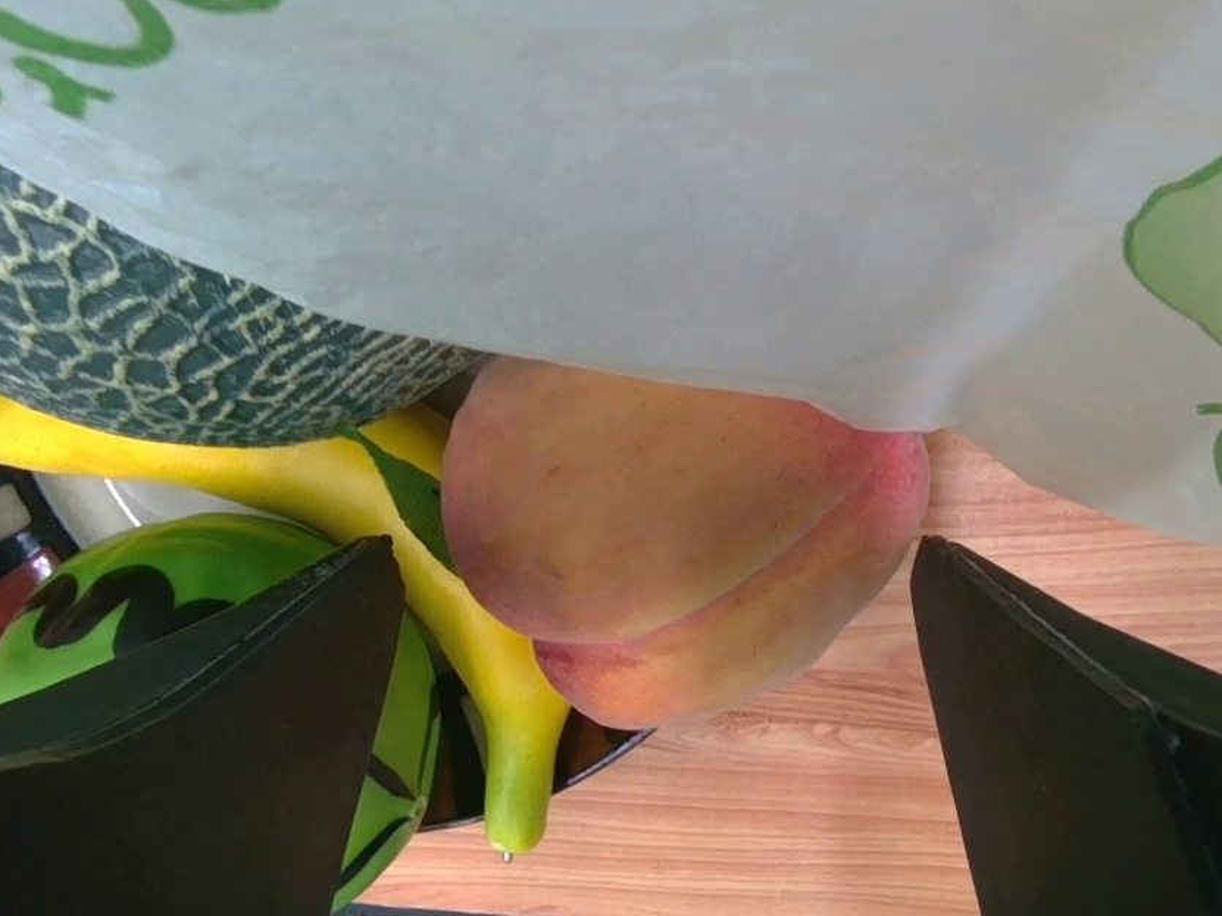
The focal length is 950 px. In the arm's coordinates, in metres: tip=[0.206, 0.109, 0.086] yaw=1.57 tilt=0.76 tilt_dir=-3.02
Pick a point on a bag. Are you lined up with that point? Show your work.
Bag: pixel (834, 150)
Going straight down, the gripper lands at: (653, 563)
Gap right in the image ≈ 0.023 m
Gap up in the image ≈ 0.051 m
Image right, in the arm's axes = (cos(yaw), sin(yaw)) = (cos(1.57), sin(1.57)) = (0.001, 1.000)
Image up, in the arm's axes = (-sin(yaw), cos(yaw)) = (-1.000, 0.001)
Move = gap right * image right + gap up * image up = 0.023 * (0.001, 1.000) + 0.051 * (-1.000, 0.001) = (-0.051, 0.023) m
Goal = tip + move = (0.206, 0.109) + (-0.051, 0.023) = (0.155, 0.132) m
Distance to move = sqrt((-0.051)^2 + 0.023^2) = 0.056 m
Lined up (within 0.02 m)? 0.056 >= 0.02, so no
